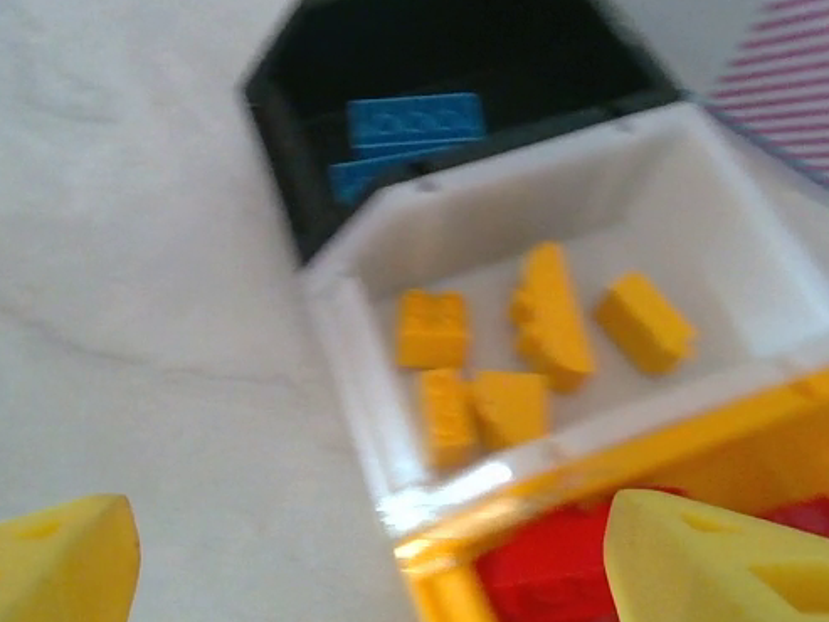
End to end, the adjoining white bin seen at (646, 192) spans about 7.3 in.
The blue lego seen at (422, 118) is at a depth of 13.7 in.
Between the adjoining white bin seen at (646, 192) and the yellow-orange bin seen at (826, 432), the one more in the foreground is the yellow-orange bin.
